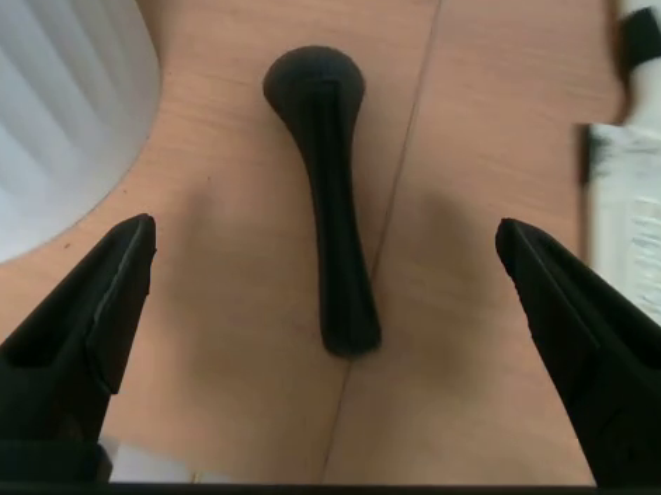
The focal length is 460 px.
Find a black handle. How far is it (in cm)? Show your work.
Location: (315, 79)
Endpoints: (304, 48), (376, 348)
Apparent size = sqrt((376 - 304)^2 + (348 - 48)^2) = 309 px
Actual size: about 13.6 cm
Distance = focal length * actual size / apparent size = 460 * 13.6 / 309 = 20.2 cm
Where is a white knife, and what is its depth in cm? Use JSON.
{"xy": [651, 248], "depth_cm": 18.3}
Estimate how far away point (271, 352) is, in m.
0.187
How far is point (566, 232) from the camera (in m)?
0.195
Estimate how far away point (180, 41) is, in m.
0.232
